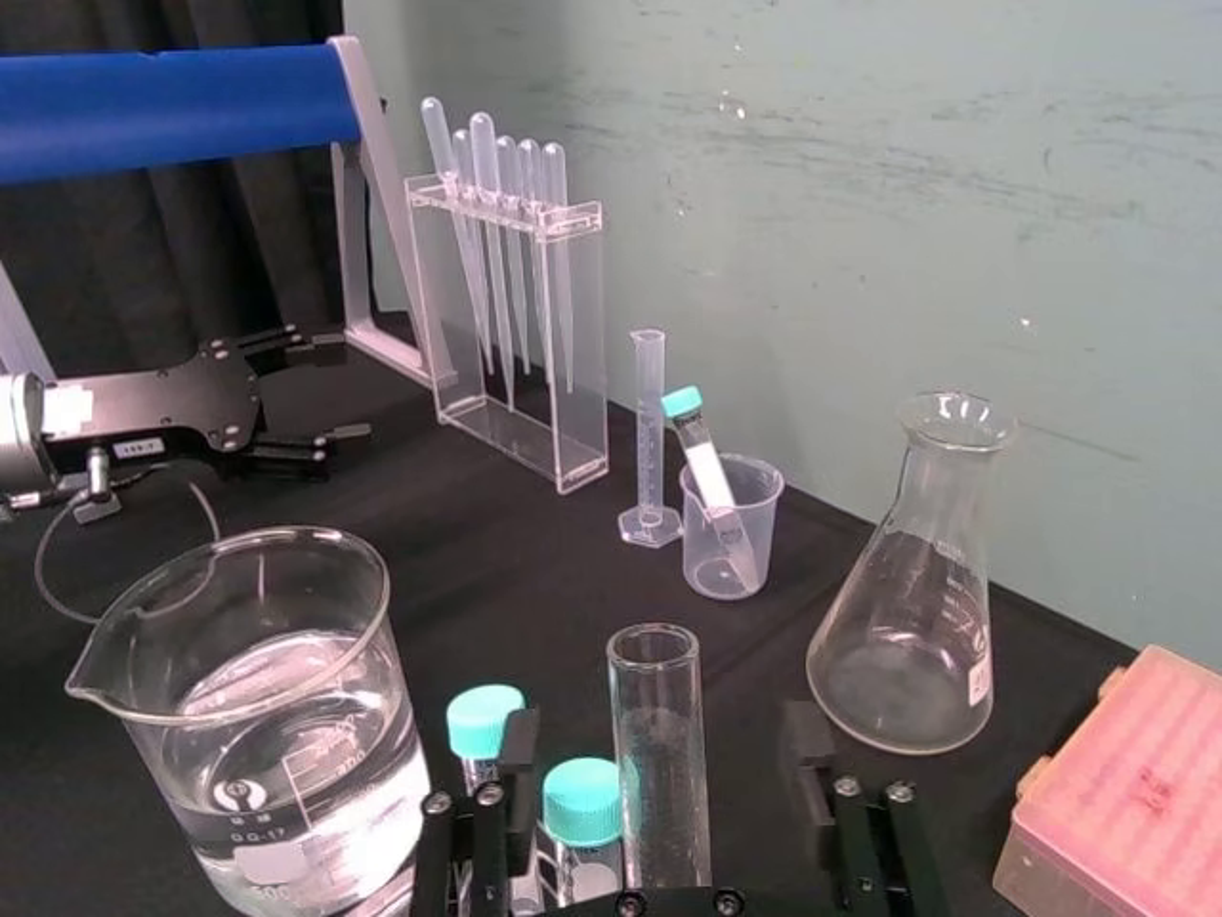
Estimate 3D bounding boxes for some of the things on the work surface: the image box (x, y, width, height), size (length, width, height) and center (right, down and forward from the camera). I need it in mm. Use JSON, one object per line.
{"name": "glass beaker", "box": [806, 392, 212, 363], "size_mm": [63, 61, 153], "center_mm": [129, 60, 319]}

